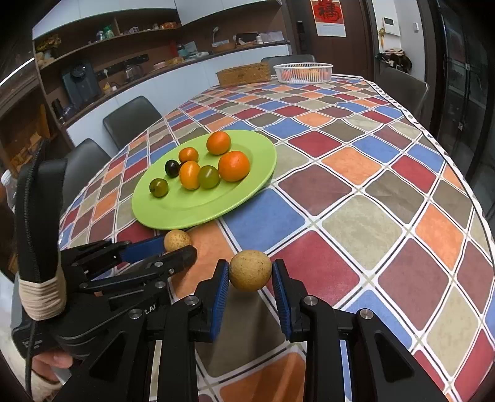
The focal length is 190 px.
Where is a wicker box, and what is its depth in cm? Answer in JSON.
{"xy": [258, 71], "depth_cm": 71.8}
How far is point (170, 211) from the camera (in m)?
0.220
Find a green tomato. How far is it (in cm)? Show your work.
Location: (208, 176)
Edges: (205, 165), (211, 188)
Apparent size = √((211 − 205)² + (188 − 165)²) = 24 px
True size ≈ 3.0 cm
Distance = focal length × true size / apparent size = 190 × 3.0 / 24 = 23.8 cm
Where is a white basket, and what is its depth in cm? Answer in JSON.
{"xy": [291, 73], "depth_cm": 59.6}
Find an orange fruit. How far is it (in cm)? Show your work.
Location: (234, 166)
Edges: (219, 173), (248, 159)
Apparent size = √((248 − 219)² + (173 − 159)²) = 32 px
True size ≈ 3.9 cm
Distance = focal length × true size / apparent size = 190 × 3.9 / 32 = 23.2 cm
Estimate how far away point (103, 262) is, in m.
0.130
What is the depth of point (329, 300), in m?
0.129
